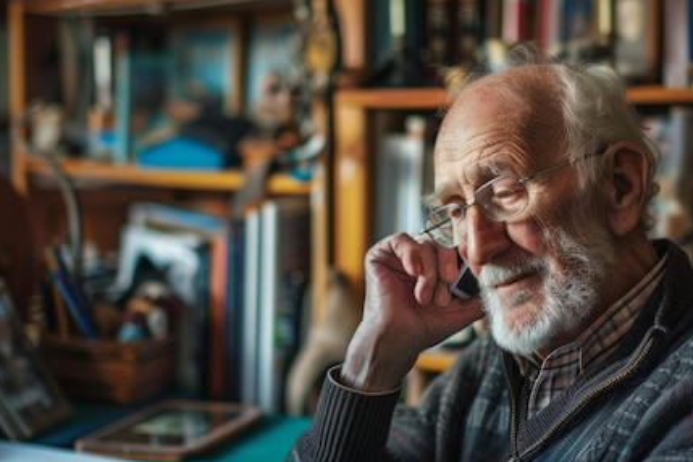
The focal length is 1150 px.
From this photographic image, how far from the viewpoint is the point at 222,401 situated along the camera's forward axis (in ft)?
7.56

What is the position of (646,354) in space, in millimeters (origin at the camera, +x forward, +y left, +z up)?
(1367, -362, -149)

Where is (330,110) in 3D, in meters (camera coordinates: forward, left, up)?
(2.28, 0.03, 0.24)

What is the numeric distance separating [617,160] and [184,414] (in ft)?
2.99

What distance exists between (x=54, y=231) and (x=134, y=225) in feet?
1.12

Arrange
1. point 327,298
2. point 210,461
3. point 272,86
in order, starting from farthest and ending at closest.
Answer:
point 272,86
point 327,298
point 210,461

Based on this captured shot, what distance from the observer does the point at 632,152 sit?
1507 mm

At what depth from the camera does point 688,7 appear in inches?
80.6

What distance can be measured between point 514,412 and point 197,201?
1.54 meters

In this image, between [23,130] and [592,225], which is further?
[23,130]

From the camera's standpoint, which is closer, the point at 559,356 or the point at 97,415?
the point at 559,356

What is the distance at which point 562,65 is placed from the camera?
1565 mm

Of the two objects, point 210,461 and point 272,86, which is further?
point 272,86

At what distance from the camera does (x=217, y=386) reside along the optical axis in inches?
91.0

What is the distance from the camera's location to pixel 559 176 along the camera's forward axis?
1.48m

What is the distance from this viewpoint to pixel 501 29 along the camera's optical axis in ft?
7.56

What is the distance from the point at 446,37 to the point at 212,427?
92 cm

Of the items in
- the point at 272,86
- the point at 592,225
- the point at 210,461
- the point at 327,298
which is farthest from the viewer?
the point at 272,86

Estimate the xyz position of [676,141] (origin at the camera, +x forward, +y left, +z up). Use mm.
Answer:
(2081, -605, 165)

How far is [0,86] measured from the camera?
315 centimetres

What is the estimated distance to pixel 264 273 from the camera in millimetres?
2298

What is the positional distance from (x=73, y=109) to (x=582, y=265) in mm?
1822

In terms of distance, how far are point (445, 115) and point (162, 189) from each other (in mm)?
1413
